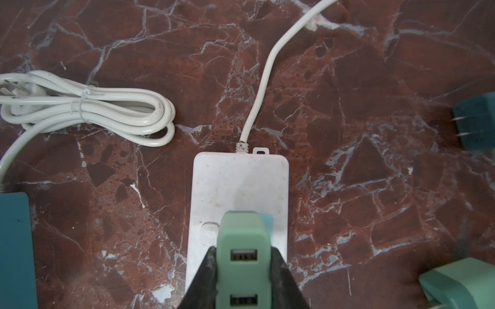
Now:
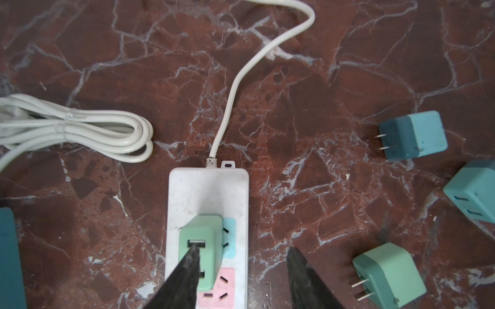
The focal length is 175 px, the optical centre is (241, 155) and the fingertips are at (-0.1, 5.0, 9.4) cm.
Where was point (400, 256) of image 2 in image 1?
[492, 277]
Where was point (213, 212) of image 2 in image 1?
[245, 205]
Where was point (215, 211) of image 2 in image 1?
[247, 204]
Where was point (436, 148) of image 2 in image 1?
out of view
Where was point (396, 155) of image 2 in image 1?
[480, 144]
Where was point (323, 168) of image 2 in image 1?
[378, 160]
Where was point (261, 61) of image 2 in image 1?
[301, 32]
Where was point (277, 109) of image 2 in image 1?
[319, 87]
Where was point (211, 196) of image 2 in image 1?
[243, 186]
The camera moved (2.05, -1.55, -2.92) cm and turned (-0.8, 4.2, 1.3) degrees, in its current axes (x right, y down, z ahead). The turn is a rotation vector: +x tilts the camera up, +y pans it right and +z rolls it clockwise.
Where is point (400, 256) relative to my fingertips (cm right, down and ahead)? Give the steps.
Same point in image 1: (492, 277)
Lens distortion: small, but non-square pixels can throw off triangulation
Depth ≈ 16.9 cm
Right of the camera ≈ 15.5 cm
Down from the camera ≈ 9.2 cm
Offset = (right, down, depth) − fingertips = (15.5, 9.2, 16.9) − (-0.1, 5.0, 9.4) = (15.6, 4.2, 7.5) cm
Would closing now pinch that exact spot? no
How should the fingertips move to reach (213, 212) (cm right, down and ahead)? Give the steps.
Same point in image 1: (245, 205)
Lens distortion: small
Corrected for the turn = (245, 205) rotated by (0.8, -4.2, -1.3) degrees = (233, 202)
Disparity in x = 233 − 213 = 20 px
Pixels from centre = 233 − 241 = -8 px
Depth = (focal length × move right − pixels from centre × move ahead) / disparity = (175 × 2.05 − (-8) × (-2.92)) / 20 = (358.75 − 23.36) / 20 = 335.39 / 20 = 16.8 cm
Right of the camera ≈ -2.6 cm
Down from the camera ≈ 5.1 cm
Offset = (right, down, depth) − fingertips = (-2.6, 5.1, 16.8) − (-0.1, 5.0, 9.4) = (-2.5, 0.1, 7.4) cm
Would closing now pinch that exact spot? no
